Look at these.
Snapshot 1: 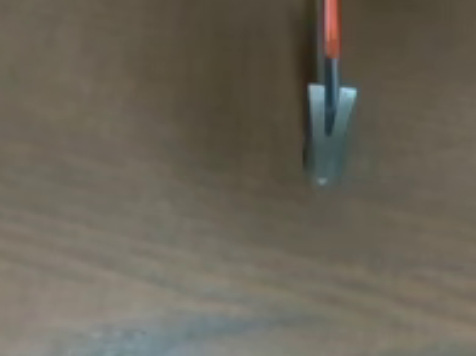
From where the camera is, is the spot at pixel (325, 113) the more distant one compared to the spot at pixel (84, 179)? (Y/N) N
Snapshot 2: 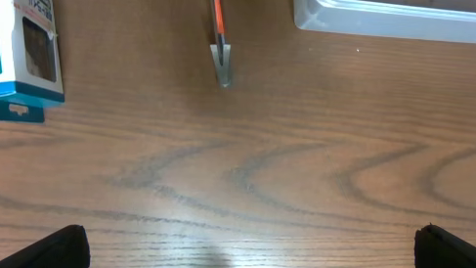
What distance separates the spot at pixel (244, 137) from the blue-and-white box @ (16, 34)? 20.1 cm
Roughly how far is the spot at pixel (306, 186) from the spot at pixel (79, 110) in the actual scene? 23.4 cm
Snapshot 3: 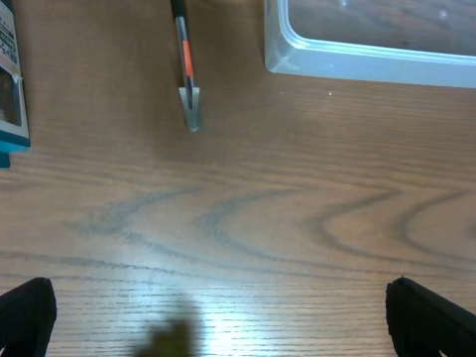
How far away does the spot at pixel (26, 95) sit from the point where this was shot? 29.1 cm
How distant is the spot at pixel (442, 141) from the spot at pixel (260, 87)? 21.4 cm
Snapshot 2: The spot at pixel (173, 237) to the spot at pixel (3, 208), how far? 15.5 cm
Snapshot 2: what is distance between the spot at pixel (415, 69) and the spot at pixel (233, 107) 20.6 cm
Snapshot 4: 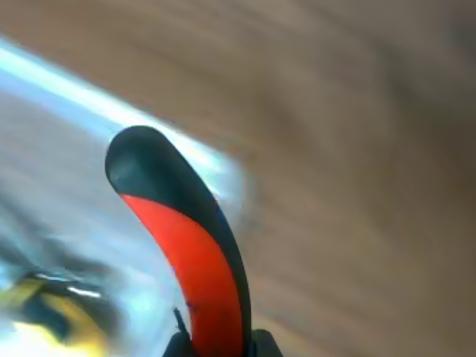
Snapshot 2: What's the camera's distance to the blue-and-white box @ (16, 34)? 24.1 cm
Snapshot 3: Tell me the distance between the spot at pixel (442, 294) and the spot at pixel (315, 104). 25.4 cm
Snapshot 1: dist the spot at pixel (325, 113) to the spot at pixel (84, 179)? 10.8 cm
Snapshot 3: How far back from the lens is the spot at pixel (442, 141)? 36.1 cm
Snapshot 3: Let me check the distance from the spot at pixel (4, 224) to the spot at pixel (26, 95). 12.0 cm
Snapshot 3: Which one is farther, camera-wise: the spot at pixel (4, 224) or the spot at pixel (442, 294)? the spot at pixel (442, 294)
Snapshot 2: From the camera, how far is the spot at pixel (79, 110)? 31.1 cm
